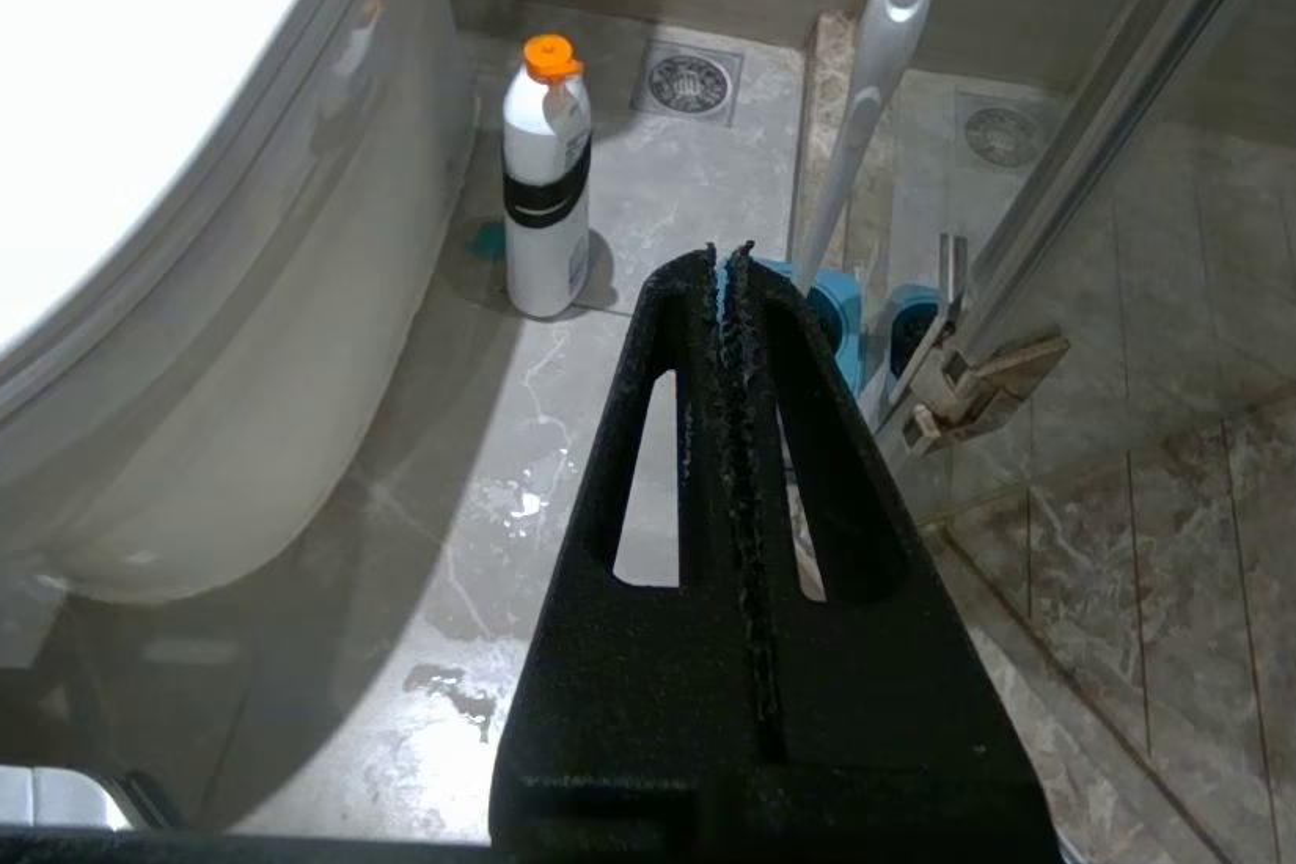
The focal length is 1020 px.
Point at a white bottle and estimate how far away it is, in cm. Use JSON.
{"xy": [549, 126], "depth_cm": 60.7}
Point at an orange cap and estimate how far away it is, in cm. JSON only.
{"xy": [549, 51], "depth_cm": 59.0}
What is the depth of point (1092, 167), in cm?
30.6
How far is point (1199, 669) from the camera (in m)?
0.651
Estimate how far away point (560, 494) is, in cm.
72.1
